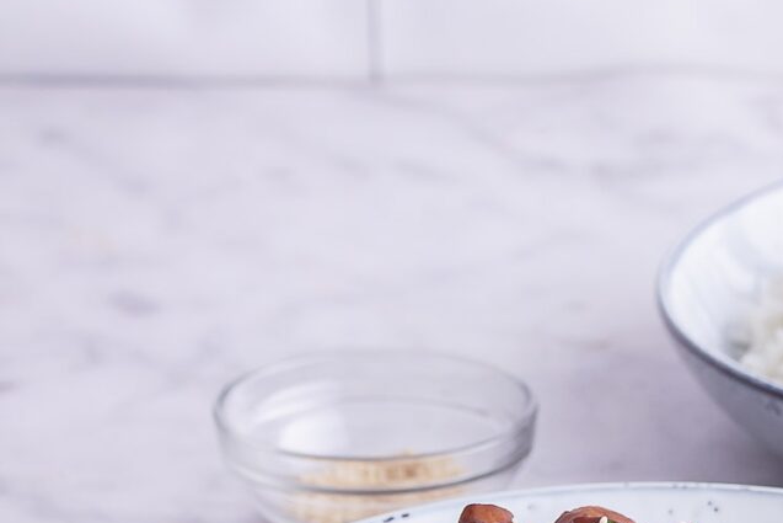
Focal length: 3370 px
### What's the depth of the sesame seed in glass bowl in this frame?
~1050 millimetres.

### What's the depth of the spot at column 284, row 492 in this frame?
~958 millimetres.

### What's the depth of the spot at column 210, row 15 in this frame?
~1520 millimetres.

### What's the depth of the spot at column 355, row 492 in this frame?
~944 millimetres.

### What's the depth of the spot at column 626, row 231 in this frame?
~1262 millimetres.

